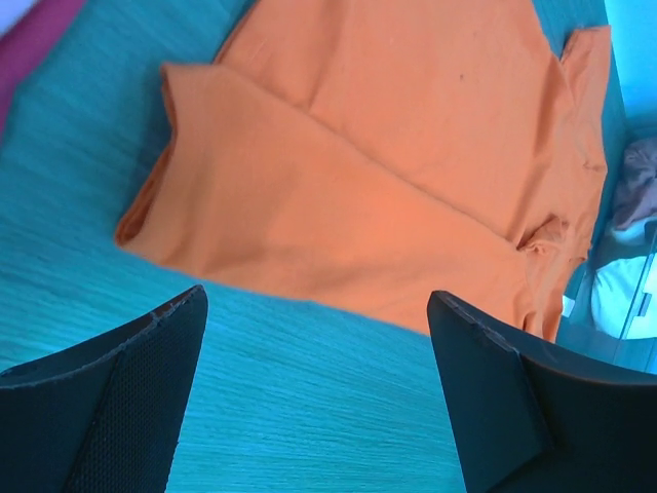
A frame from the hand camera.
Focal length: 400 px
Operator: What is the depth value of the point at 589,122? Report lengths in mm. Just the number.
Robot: 533
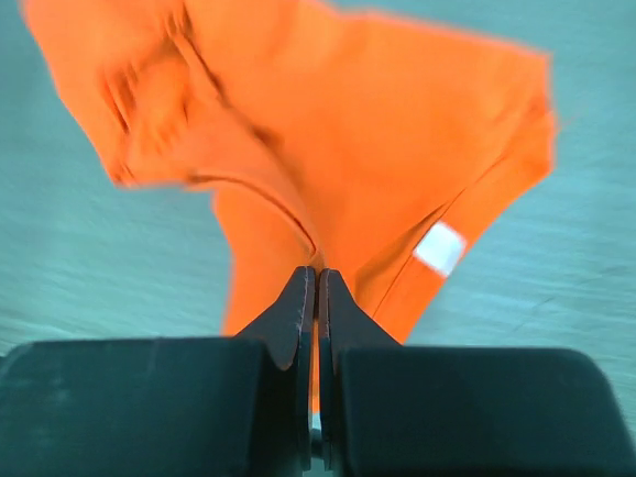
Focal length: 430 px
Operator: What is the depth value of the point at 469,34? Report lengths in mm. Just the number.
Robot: 288
